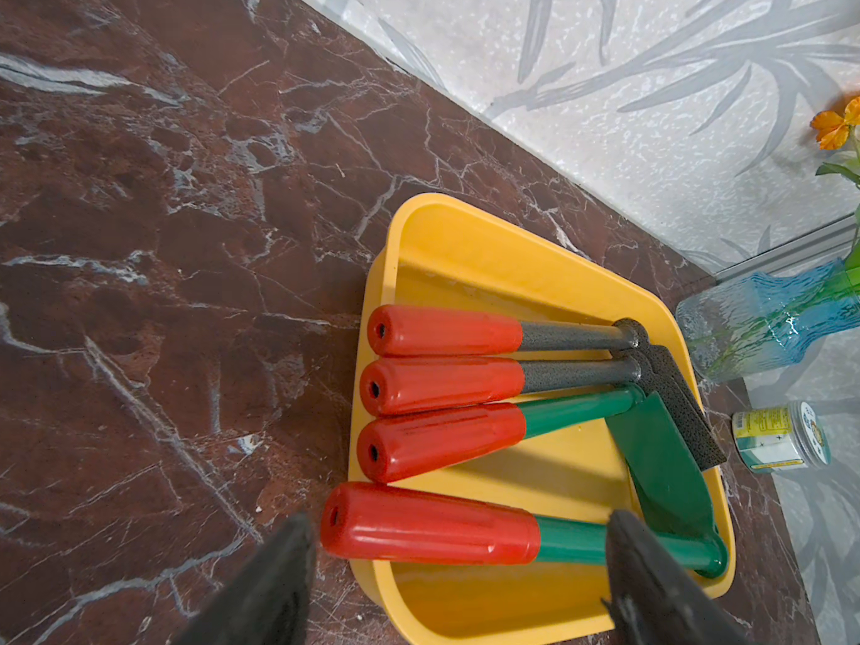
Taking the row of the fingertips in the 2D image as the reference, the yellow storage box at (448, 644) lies below it.
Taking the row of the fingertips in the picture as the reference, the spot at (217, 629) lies below it.
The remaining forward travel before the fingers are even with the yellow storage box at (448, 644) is 4.2 cm.
